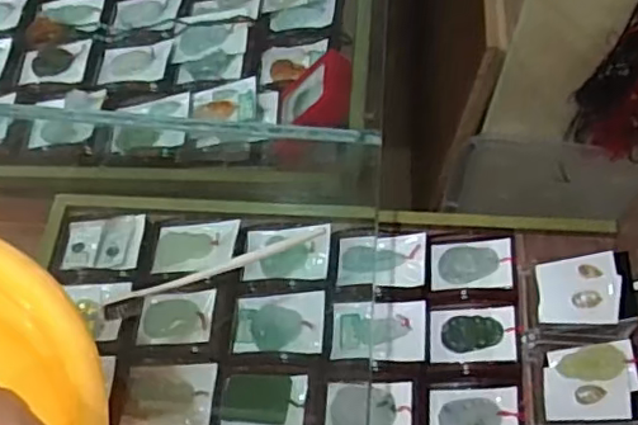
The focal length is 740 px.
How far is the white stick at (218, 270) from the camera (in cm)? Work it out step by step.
Edges: (102, 309), (330, 228)
Physical size: about 17.7 cm
Size in the image = sqrt((330 - 102)^2 + (309 - 228)^2) = 242 px
Distance = focal length * physical size / size in the image = 740 * 17.7 / 242 = 54.1 cm
